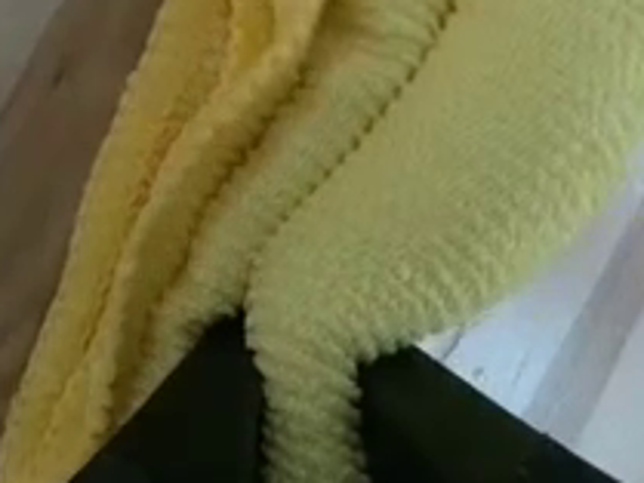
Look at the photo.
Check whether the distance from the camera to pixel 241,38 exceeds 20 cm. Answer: nope
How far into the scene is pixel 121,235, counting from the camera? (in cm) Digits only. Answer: 10.7
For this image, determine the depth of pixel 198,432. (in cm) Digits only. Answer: 7.7
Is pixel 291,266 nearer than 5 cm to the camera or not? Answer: nope
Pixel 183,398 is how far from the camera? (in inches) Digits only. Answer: 3.3
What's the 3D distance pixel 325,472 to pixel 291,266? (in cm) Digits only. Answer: 2.2
